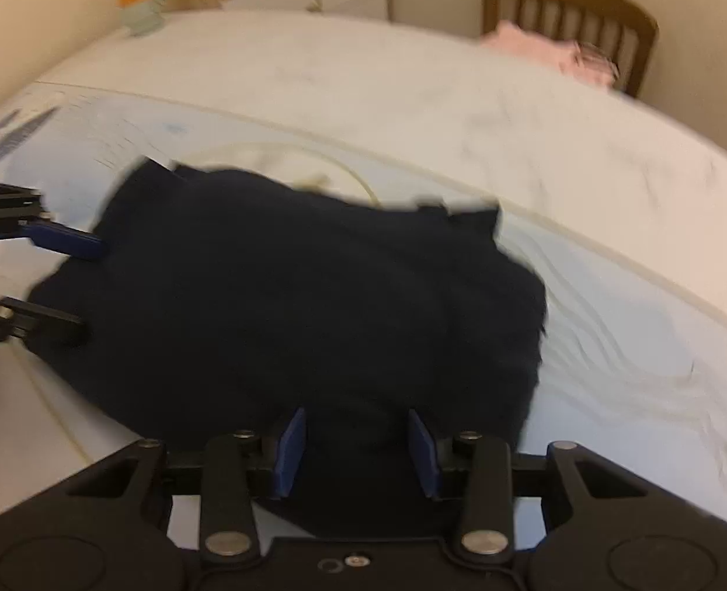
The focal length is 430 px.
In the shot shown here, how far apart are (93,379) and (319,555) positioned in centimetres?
20.7

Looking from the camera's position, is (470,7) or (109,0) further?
(470,7)

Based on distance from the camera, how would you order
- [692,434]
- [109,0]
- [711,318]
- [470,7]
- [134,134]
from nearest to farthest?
[692,434] < [711,318] < [134,134] < [109,0] < [470,7]

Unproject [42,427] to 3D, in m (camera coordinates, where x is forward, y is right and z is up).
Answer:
(0.216, -0.203, -0.080)

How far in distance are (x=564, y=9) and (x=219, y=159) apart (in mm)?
988

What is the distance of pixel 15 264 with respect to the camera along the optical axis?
0.310 m

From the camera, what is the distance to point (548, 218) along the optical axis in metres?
0.293

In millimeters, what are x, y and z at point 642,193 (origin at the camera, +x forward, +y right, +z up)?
(311, 234, 90)

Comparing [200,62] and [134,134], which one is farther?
[200,62]

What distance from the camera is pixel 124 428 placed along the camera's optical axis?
0.213 m

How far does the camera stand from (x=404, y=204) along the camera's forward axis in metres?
0.306

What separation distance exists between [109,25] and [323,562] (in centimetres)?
121.1

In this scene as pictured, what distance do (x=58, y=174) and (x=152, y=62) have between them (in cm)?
28.1

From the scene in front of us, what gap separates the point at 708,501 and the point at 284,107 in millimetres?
465

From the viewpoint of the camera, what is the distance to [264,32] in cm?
56.6

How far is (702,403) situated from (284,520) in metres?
0.243

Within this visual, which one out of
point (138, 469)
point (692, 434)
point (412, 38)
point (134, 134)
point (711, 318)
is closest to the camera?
point (138, 469)

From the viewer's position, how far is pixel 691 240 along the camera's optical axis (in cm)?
27.9

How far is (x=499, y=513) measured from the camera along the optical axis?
6.3 centimetres

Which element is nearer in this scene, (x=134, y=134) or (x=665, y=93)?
(x=134, y=134)

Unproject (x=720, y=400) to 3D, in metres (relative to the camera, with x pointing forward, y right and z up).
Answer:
(0.202, 0.223, -0.061)

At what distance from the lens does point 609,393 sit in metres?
0.214

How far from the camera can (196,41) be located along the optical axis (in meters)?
0.587
